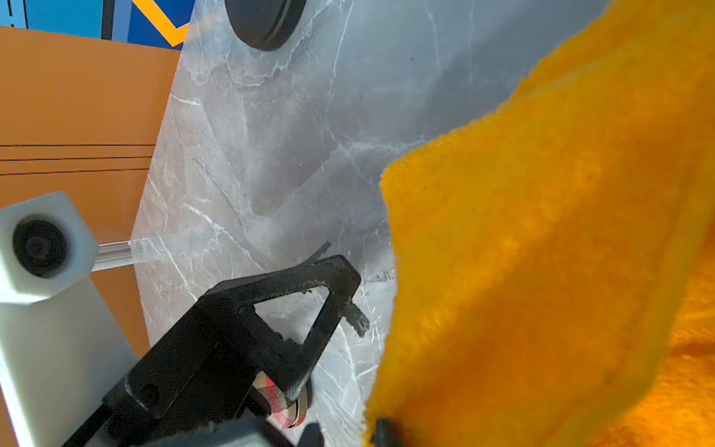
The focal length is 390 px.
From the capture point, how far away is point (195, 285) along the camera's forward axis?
0.516 meters

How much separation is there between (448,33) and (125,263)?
0.966 metres

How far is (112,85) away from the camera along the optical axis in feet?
1.622

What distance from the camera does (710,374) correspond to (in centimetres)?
9.5

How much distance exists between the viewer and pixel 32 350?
13.9 cm

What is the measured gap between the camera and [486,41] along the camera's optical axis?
0.524ft

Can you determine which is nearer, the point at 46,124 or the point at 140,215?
the point at 46,124

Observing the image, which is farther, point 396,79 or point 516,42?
point 396,79

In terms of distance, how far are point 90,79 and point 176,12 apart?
0.479 ft

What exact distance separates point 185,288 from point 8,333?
1.458 feet

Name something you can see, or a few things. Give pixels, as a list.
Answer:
- yellow cloth (645, 273)

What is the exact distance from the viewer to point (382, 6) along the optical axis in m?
0.201

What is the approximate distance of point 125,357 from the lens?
0.173 meters

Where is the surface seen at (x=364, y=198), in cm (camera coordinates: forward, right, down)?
(23.0, 0.4, -1.4)

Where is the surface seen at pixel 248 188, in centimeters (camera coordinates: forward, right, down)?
(35.3, -10.0, -3.0)

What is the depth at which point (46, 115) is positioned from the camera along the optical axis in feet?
1.627

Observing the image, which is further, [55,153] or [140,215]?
[140,215]

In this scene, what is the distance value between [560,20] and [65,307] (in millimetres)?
214
